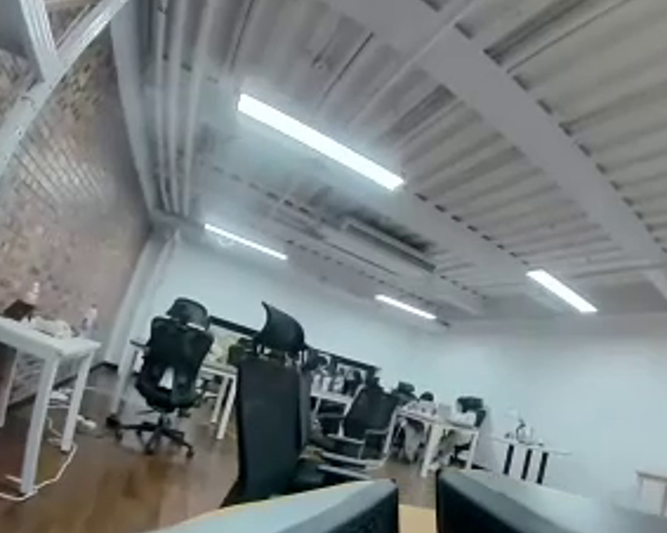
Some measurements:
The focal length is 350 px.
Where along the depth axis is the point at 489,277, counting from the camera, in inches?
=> 180.5
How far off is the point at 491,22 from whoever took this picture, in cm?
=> 162.0
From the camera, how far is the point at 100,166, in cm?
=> 262.1
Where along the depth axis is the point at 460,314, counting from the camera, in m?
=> 5.520
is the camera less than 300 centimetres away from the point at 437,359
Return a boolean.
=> false
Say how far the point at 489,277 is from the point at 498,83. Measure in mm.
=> 3260
